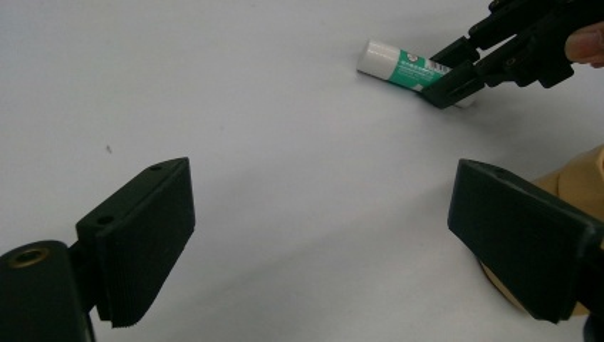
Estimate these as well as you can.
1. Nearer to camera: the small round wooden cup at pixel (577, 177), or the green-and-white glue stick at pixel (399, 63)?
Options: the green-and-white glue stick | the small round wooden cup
the small round wooden cup
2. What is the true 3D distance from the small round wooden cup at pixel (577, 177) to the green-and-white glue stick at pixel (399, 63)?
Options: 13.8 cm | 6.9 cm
13.8 cm
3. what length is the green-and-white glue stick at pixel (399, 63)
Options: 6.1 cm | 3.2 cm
6.1 cm
